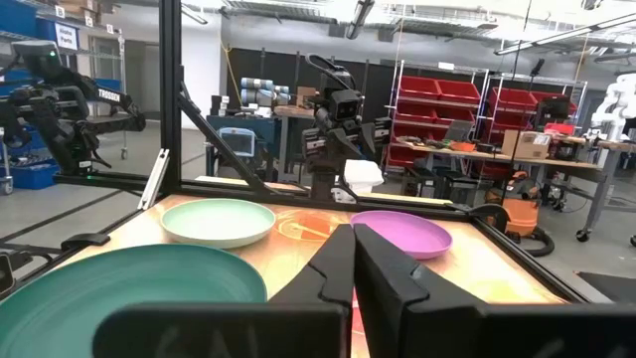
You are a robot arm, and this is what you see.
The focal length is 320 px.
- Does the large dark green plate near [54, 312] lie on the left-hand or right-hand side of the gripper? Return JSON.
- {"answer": "left"}
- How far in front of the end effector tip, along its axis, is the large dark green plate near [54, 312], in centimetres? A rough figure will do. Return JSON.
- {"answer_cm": 17}
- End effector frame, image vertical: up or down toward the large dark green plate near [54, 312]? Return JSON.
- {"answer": "down"}
